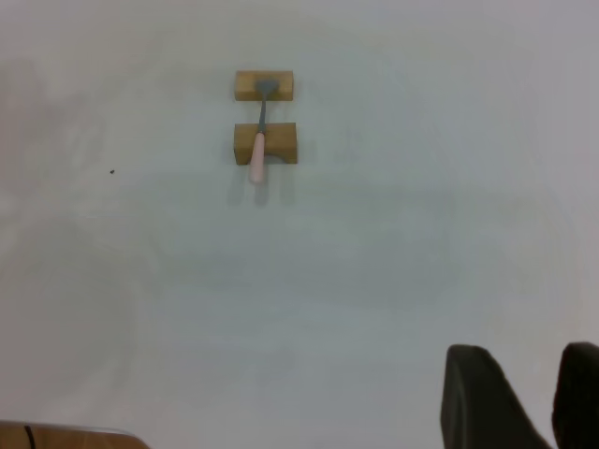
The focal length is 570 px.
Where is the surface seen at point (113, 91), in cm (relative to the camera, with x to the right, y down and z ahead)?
(-19.3, -14.7, 61.1)

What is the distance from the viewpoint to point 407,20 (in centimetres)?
66.0

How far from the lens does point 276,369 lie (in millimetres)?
464

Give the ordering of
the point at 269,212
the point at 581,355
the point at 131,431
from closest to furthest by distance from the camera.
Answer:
the point at 581,355
the point at 131,431
the point at 269,212

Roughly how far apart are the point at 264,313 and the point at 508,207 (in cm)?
24.9

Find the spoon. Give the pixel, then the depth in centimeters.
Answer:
[259,140], 52.5 centimeters

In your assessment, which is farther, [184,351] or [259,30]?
[259,30]

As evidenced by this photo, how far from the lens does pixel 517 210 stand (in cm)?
53.5

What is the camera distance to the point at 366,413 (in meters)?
0.446

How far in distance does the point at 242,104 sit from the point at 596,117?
364 millimetres

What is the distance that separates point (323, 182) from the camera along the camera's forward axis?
552 millimetres

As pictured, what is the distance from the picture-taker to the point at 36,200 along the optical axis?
0.545m

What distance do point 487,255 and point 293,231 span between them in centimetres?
17.5

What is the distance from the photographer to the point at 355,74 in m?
0.620

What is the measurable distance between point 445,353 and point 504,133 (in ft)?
0.797

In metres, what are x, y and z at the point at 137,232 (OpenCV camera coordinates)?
(-0.146, 0.003, 0.527)

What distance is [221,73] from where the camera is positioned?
622mm

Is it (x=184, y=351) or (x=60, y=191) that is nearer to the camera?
(x=184, y=351)
